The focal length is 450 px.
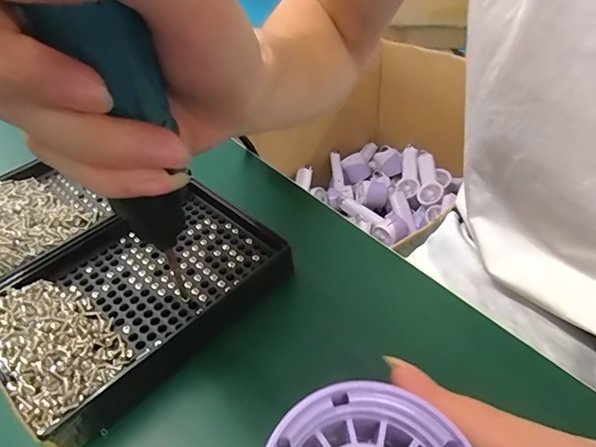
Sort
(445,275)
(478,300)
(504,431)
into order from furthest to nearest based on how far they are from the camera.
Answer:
(445,275) > (478,300) > (504,431)

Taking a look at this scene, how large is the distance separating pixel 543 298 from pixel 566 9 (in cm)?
15.5

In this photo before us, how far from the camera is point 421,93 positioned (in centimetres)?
123.7

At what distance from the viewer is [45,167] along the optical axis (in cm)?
29.9

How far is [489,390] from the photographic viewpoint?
22.9 cm

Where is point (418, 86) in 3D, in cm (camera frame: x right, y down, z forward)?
(32.5, -36.8, 123.7)

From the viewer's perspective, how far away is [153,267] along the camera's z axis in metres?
0.24

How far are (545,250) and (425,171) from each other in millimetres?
898

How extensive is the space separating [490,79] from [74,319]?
24.4 centimetres

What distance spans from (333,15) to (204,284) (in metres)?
0.23

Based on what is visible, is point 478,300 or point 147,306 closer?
point 147,306

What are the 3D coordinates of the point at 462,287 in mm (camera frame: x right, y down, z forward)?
(122, 47, 337)

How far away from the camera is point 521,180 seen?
0.876 feet

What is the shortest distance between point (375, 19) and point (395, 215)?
2.373ft

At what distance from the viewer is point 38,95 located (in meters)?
0.11

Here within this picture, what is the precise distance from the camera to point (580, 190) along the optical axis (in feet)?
0.79

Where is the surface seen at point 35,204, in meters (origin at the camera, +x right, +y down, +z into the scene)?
(-0.155, -0.011, 0.267)

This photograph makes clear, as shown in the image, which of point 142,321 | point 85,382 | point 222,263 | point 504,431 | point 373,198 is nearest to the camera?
point 504,431

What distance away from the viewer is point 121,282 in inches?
9.08

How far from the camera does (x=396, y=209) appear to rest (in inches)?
42.88

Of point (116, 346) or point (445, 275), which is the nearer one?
point (116, 346)

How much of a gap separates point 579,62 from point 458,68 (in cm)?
110.2

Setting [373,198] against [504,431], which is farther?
[373,198]
